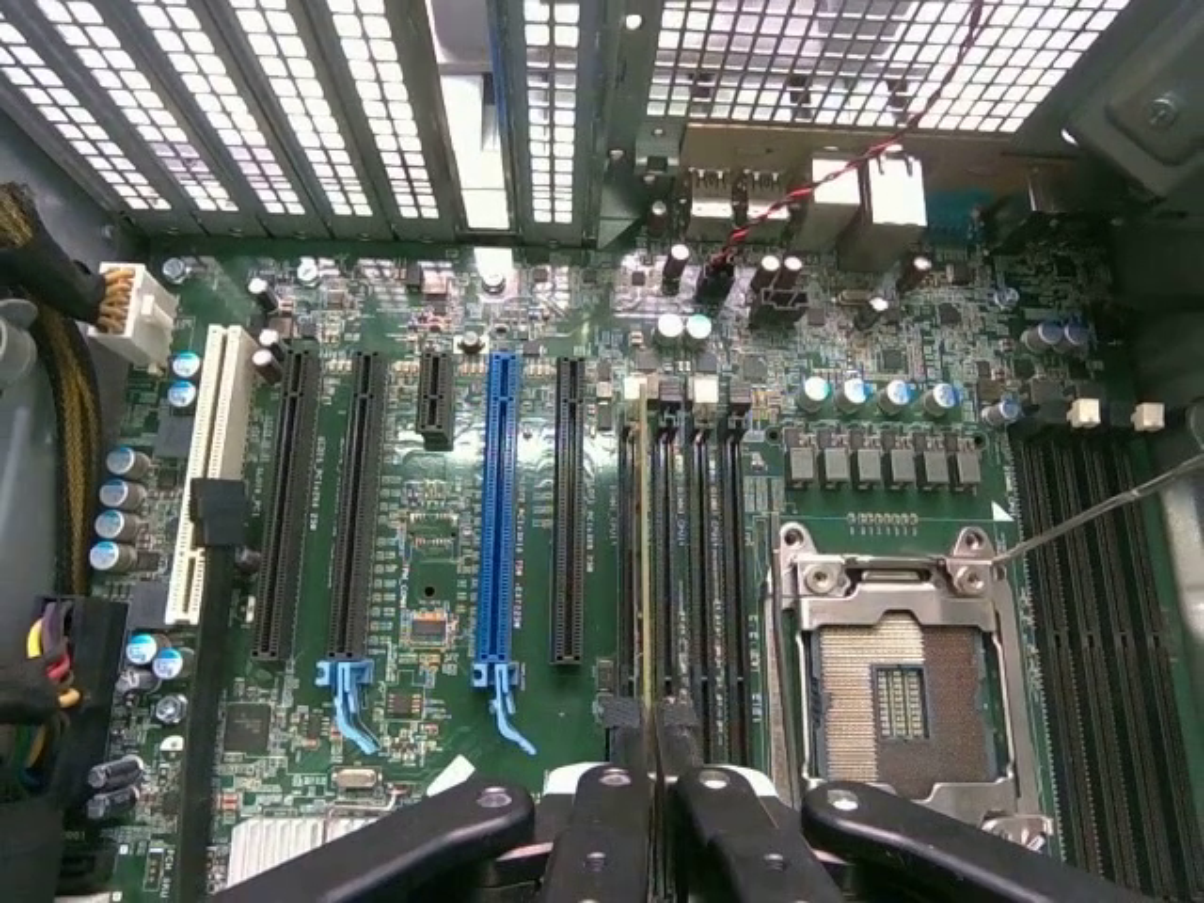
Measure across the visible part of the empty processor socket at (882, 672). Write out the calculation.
Actual size: about 6.6 cm
Opposite edges: (800, 682), (1019, 658)
Apparent size = sqrt((1019 - 800)^2 + (682 - 658)^2) = 220 px
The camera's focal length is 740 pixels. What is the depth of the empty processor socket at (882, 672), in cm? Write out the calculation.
Distance = focal length * actual size / apparent size = 740 * 6.6 / 220 = 22.2 cm
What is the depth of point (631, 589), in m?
0.215
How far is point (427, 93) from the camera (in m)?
0.178
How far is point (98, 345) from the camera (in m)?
0.208
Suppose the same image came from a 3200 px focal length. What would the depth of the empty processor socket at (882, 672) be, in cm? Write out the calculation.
Distance = focal length * actual size / apparent size = 3200 * 6.6 / 220 = 96.0 cm
